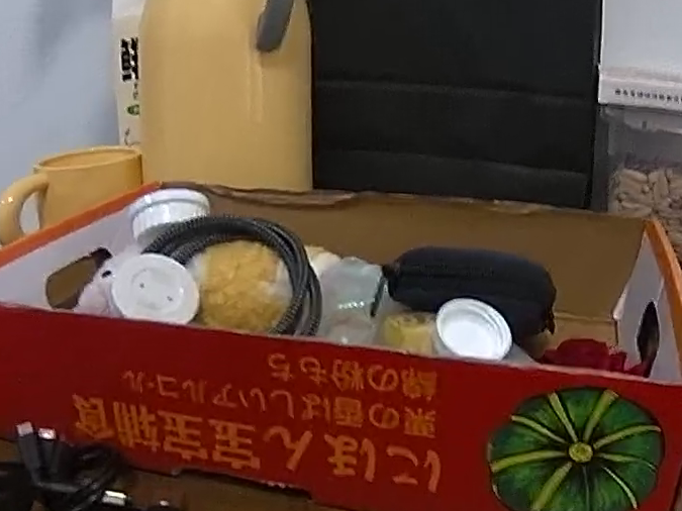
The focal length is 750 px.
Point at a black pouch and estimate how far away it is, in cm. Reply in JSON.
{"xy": [428, 276], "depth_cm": 30.5}
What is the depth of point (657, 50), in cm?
64.0
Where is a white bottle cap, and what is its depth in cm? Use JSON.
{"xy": [468, 330], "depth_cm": 29.0}
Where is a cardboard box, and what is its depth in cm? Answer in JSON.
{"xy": [507, 448], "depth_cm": 25.0}
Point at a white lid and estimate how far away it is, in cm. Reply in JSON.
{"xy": [149, 285], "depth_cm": 31.3}
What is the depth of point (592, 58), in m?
0.551
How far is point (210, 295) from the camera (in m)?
0.329
